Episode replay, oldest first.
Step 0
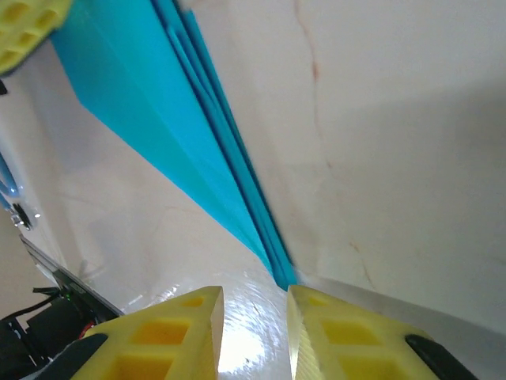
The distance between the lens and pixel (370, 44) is 6.2 cm.
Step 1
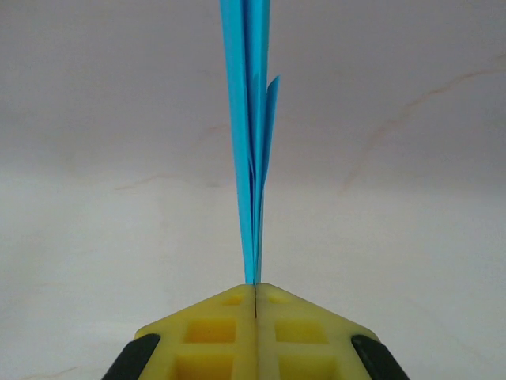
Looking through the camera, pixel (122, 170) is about 22.8 cm away.
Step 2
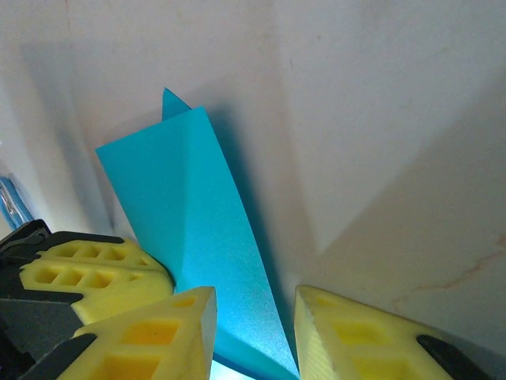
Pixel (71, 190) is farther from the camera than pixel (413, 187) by 16.6 cm.
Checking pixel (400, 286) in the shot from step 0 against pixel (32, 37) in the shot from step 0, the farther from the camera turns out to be pixel (32, 37) in the shot from step 0.
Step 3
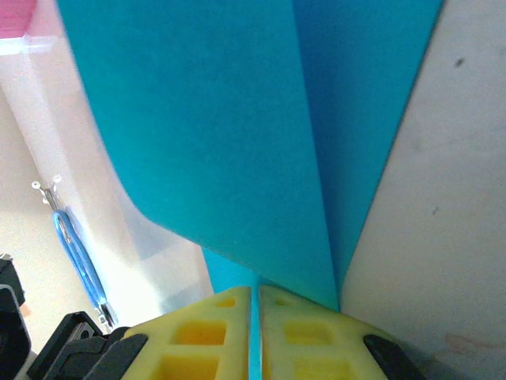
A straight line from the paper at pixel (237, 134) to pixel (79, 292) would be 74.4 cm long.
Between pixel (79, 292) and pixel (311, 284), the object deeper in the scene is pixel (79, 292).
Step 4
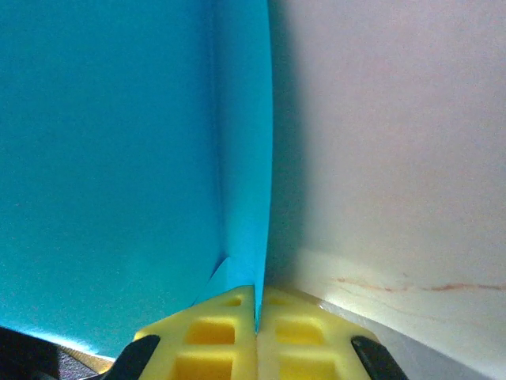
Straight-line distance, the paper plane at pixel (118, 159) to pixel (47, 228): 3.2 cm.
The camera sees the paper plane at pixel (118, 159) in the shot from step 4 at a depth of 8.6 cm.
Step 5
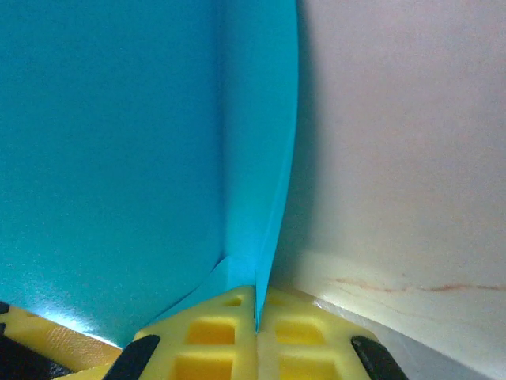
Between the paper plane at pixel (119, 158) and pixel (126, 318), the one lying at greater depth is pixel (126, 318).
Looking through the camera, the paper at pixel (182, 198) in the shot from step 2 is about 11.2 cm away.
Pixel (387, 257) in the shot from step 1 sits 22.0 cm from the camera.
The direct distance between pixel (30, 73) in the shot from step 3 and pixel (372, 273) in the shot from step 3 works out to 33.4 cm.
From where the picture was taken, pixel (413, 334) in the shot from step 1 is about 21.9 cm away.
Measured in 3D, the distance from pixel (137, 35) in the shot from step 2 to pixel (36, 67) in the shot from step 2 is 11.9 cm.
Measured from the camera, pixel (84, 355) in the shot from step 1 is 22.6 cm away.
